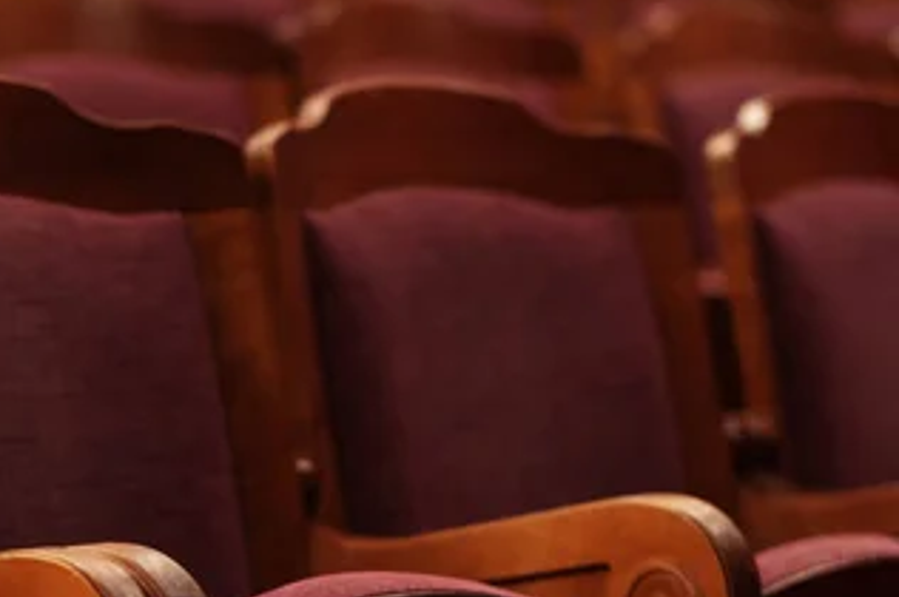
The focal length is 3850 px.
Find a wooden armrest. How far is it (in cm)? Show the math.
Location: (598, 569)
Opposite edges: (314, 535), (758, 592)
Size in the image = √((758 − 314)² + (592 − 535)²) = 448 px
Physical size ≈ 34.3 cm
Depth = focal length × physical size ÷ size in the image = 3850 × 34.3 ÷ 448 = 294.8 cm
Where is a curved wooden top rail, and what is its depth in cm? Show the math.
Location: (453, 152)
Opposite edges: (254, 140), (675, 169)
Size in the image = √((675 − 254)² + (169 − 140)²) = 422 px
Physical size ≈ 39.2 cm
Depth = focal length × physical size ÷ size in the image = 3850 × 39.2 ÷ 422 = 357.6 cm
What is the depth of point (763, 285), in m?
3.852
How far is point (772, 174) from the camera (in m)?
3.939
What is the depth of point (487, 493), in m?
3.423
